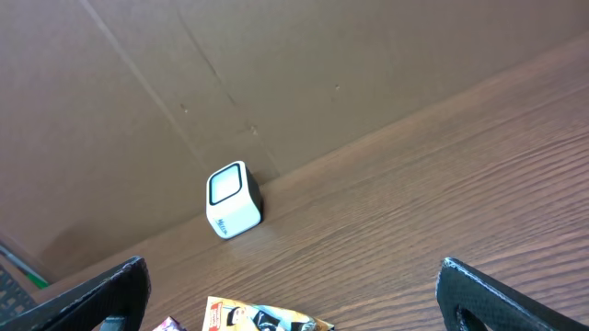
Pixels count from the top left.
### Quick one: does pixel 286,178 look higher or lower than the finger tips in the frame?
higher

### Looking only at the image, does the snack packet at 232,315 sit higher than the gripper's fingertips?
no

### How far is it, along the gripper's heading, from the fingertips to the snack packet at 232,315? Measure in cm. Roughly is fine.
13 cm

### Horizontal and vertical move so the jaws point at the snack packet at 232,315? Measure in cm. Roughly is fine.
6 cm left; 18 cm down

